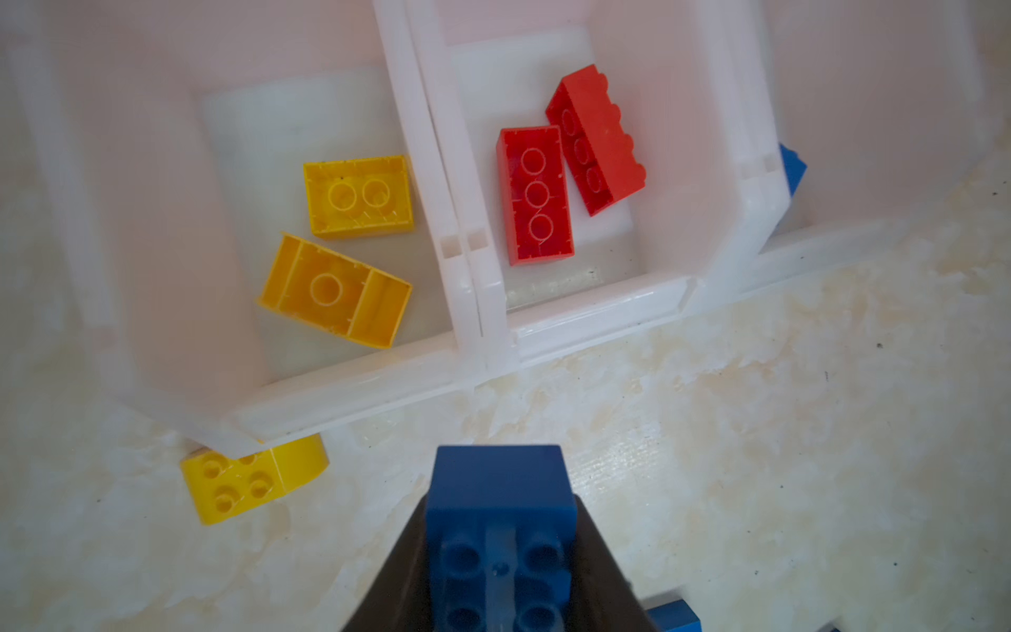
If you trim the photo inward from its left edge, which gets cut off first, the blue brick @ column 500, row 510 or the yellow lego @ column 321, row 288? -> the yellow lego
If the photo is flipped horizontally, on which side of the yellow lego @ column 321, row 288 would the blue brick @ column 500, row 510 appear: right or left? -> left
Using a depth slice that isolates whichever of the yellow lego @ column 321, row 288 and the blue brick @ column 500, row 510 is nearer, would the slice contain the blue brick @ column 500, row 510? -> yes
